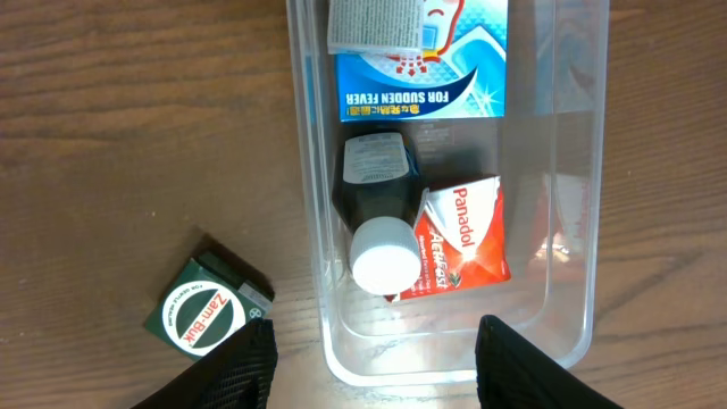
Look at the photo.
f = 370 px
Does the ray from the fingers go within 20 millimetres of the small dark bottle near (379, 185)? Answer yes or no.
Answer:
yes
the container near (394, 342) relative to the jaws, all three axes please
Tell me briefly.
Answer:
Shift 22 millimetres right, 148 millimetres down and 138 millimetres forward.
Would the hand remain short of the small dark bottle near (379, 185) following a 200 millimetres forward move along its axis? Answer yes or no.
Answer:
no
